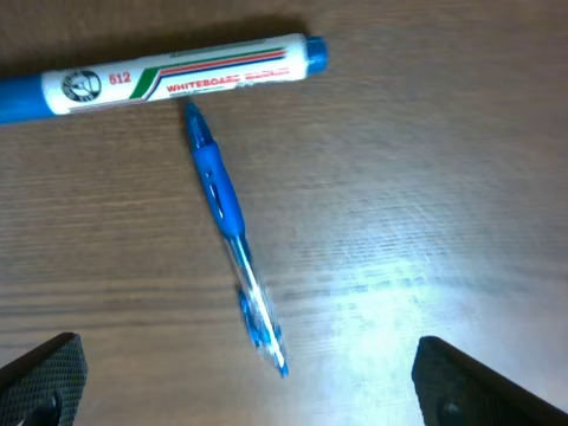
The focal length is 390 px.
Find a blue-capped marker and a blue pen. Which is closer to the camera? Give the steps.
Blue-capped marker: at (284, 58), depth ~ 13.6 cm
Blue pen: at (258, 312), depth ~ 18.7 cm
Depths: 13.6 < 18.7
Closer: blue-capped marker
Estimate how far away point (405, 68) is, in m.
0.16
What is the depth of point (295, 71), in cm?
13.8
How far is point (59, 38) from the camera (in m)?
0.14
